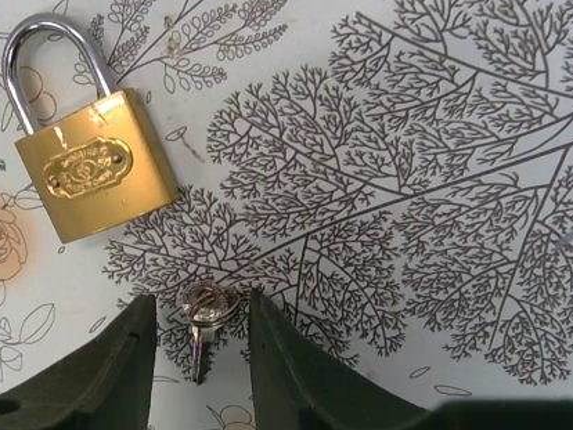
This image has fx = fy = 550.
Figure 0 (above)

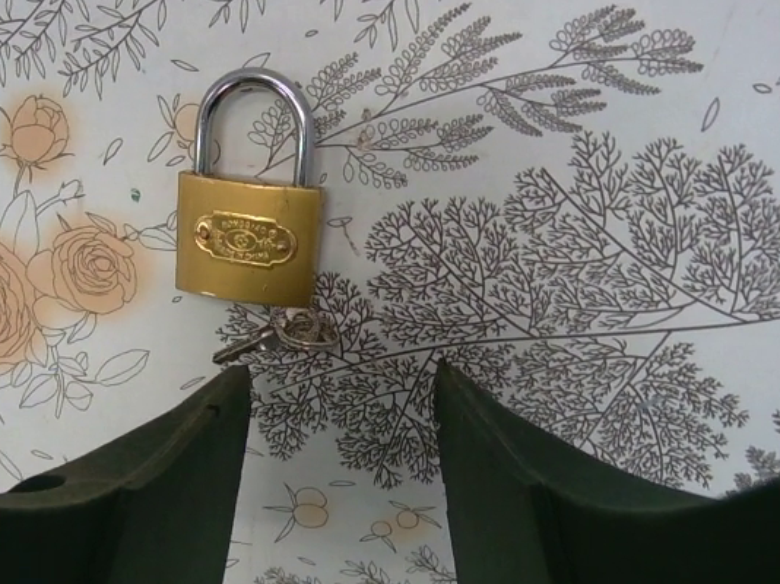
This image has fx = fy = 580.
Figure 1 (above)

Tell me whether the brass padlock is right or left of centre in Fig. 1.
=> left
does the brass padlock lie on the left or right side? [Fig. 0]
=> left
